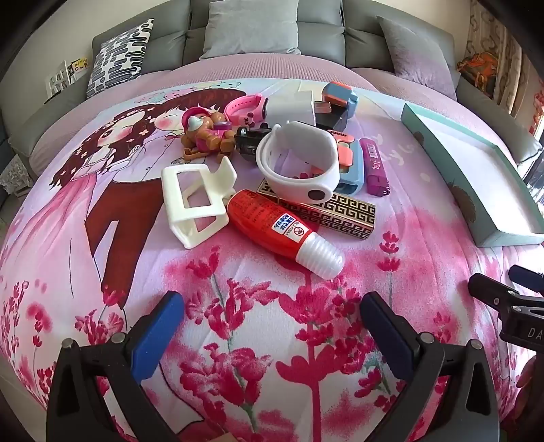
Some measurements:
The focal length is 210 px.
With the gold patterned box located at (344, 214) as the reference, is the brown toy dog to its left or right in the image?
Left
camera-relative depth of the brown toy dog versus the white ribbed cap located at (318, 255): closer or farther?
Farther
The brown toy dog stays where it is. Does the purple lighter need to be moved left or right to reach it?
Left
The white ribbed cap located at (318, 255) is the target. Which way does the brown toy dog have to move in the image to reach it, right or left?
Right
Direction in the image for moving the white ribbed cap located at (318, 255) to the purple lighter? Answer up or down.
Up
